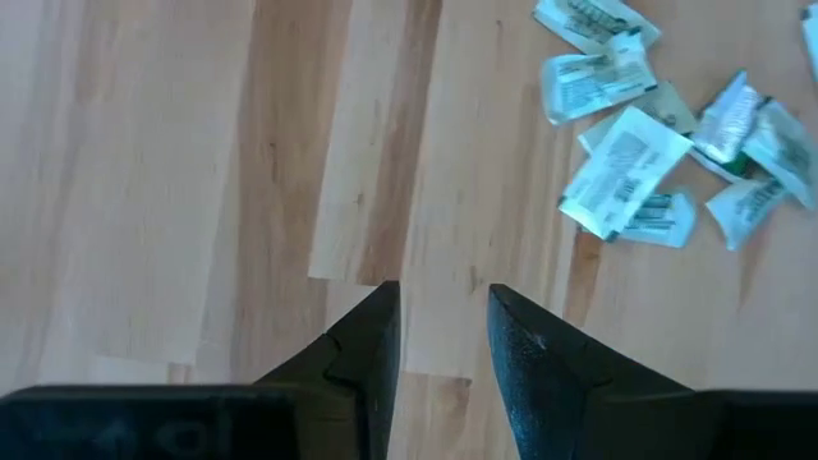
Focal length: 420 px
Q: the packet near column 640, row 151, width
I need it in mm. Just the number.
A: 34
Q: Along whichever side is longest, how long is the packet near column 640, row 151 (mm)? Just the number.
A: 61
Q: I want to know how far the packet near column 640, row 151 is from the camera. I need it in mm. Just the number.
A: 204
